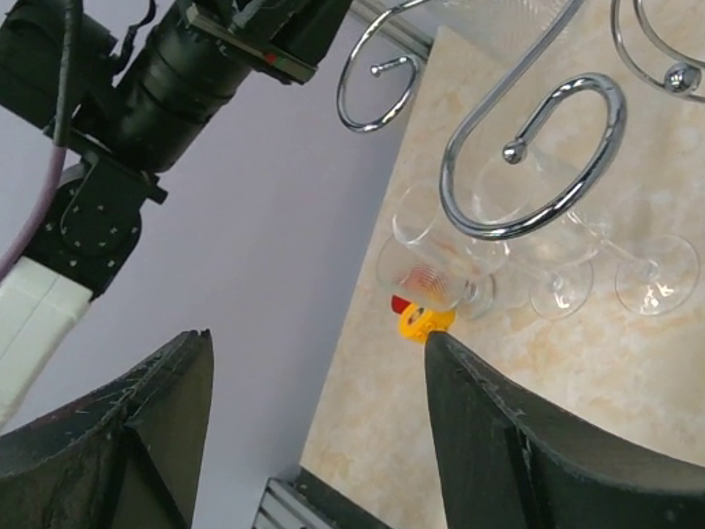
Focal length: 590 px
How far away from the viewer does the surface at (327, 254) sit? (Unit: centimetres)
91.5 cm, roughly.
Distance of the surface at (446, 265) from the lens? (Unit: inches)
It's about 26.1 in away.
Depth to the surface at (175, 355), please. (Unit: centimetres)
Looks like 12.1 cm.
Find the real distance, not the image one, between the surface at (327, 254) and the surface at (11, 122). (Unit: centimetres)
Best guess: 46.2 cm.
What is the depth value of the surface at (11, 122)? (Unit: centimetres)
That's 69.1 cm.
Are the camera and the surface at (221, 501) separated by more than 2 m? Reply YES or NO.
NO
